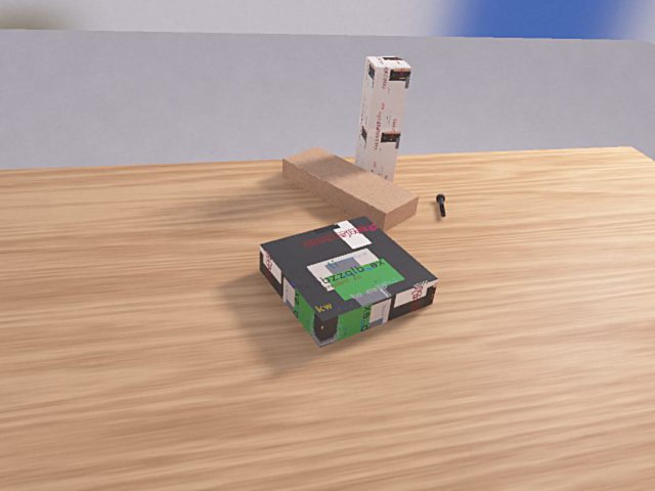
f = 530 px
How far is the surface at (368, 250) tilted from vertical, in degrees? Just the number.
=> 90
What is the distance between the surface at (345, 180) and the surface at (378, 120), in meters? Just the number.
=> 0.084
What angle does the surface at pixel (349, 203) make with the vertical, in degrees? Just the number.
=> 0
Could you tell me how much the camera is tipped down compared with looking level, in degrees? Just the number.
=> 35
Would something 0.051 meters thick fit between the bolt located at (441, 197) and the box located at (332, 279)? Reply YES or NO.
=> YES
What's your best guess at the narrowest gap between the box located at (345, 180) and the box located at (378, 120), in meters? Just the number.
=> 0.006
